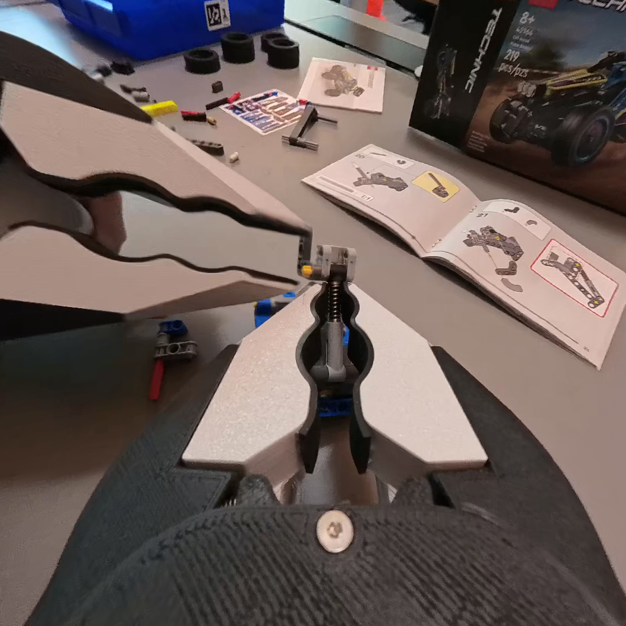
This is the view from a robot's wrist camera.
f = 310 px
Operator: What's the distance to the grey shock absorber near <333, 328> from the camera position? No need to be exact.
Robot: 14 centimetres.
Operator: What's the camera's distance to the open instruction booklet near <466, 231>? No need to be exact.
Robot: 24 centimetres.
Operator: the depth at the light grey connector near <335, 255>? No need to be exact.
Robot: 14 centimetres.
Operator: Distance of the small dark grey beam near <304, 248> from camera < 20 centimetres?
Robot: Yes.
Operator: Estimate the extra distance from the camera to the sticker sheet near <264, 110> compared with the yellow axle near <306, 271>. No need to be exact.
Robot: 23 centimetres.
Operator: Can you tell how far the point at <270, 431> is from the camera? No need to be exact.
Robot: 7 centimetres.
